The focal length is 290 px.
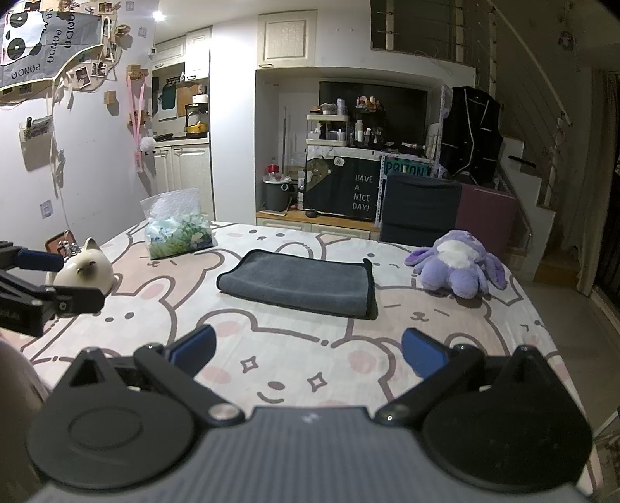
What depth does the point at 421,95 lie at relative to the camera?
2045 millimetres

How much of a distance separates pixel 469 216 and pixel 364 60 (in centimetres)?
133.3

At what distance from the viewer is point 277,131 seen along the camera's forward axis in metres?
2.508

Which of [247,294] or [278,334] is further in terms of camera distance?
[247,294]

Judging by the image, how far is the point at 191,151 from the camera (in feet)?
7.726

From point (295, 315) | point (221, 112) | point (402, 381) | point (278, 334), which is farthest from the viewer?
point (221, 112)

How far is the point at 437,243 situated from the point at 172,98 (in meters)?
3.238

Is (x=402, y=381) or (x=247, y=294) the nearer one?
(x=402, y=381)

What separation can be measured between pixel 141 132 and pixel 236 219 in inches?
59.20

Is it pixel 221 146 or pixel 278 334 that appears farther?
pixel 221 146

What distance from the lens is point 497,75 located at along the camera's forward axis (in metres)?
1.460

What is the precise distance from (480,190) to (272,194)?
5.460 ft

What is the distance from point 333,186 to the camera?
230.5 centimetres

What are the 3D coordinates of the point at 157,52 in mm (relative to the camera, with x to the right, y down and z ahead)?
(-1515, -2096, 1992)

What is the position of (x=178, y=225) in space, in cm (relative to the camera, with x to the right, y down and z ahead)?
(-33.1, -9.4, 67.0)

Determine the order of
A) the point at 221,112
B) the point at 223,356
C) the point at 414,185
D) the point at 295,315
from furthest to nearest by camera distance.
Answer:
the point at 221,112 > the point at 414,185 > the point at 295,315 > the point at 223,356

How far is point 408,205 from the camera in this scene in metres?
1.301

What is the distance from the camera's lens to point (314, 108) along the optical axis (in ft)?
7.004

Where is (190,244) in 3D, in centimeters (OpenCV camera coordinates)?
(-30.5, -4.7, 69.8)

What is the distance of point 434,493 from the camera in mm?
32

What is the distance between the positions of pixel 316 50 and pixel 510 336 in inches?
84.08

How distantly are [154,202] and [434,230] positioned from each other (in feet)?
4.033

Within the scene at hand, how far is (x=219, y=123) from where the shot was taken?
216.4cm
